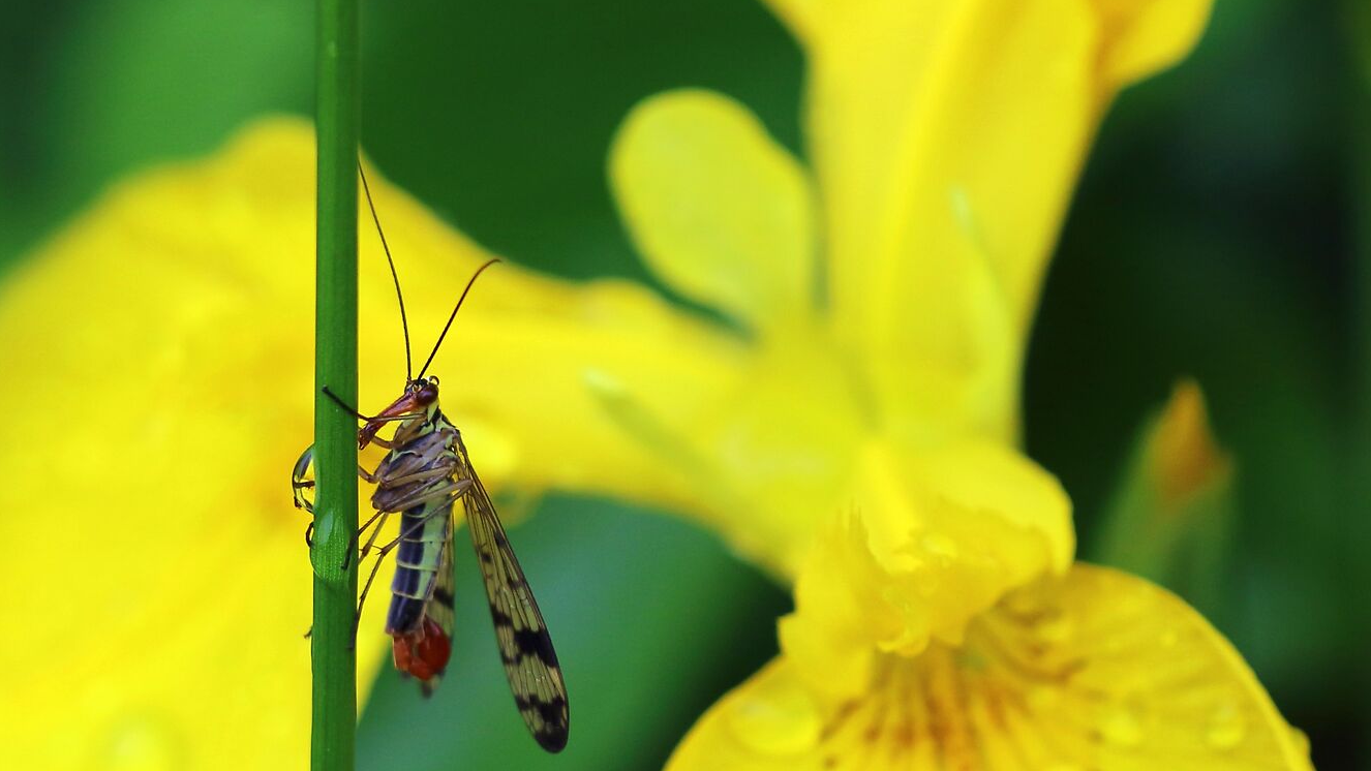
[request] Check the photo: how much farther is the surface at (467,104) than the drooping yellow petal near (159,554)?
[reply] My estimate is 4.6 centimeters.
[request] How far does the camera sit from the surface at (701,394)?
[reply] I'd say 15.6 centimeters.
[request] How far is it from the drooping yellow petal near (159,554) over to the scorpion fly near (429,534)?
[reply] Estimated: 1.8 centimeters.
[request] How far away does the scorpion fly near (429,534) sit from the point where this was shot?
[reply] Roughly 14.6 centimeters.
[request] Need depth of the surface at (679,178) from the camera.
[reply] Roughly 15.8 centimeters from the viewpoint.
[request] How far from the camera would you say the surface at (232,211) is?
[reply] 16.5 centimeters.
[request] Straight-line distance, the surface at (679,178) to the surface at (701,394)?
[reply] roughly 1.0 centimeters
